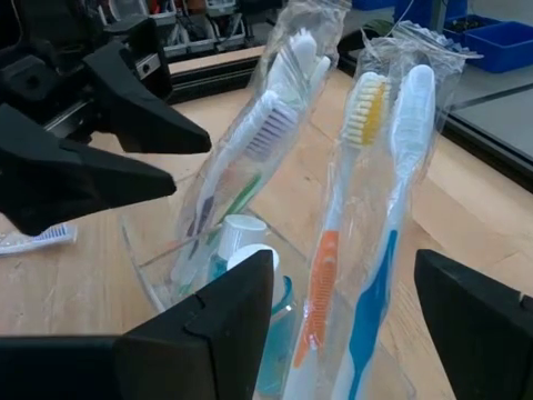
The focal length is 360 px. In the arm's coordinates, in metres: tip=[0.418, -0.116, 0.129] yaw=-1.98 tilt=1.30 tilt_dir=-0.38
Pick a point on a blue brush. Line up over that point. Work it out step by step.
Blue brush: pixel (375, 291)
Where the gripper would land: (347, 357)
Error right in the picture: about 0.012 m
Error up in the picture: about 0.011 m
Picture right, in the arm's axes = (cos(yaw), sin(yaw)) = (cos(-1.98), sin(-1.98)) = (-0.398, -0.917)
Picture up, in the arm's axes = (-sin(yaw), cos(yaw)) = (0.917, -0.398)
Move = error right * picture right + error up * picture up = 0.012 * (-0.398, -0.917) + 0.011 * (0.917, -0.398) = (0.005, -0.015) m
Goal = tip + move = (0.418, -0.116) + (0.005, -0.015) = (0.423, -0.131) m
Distance to move = sqrt(0.005^2 + (-0.015)^2) = 0.016 m
Lined up before the move (within 0.02 m)? 0.016 < 0.02, so yes
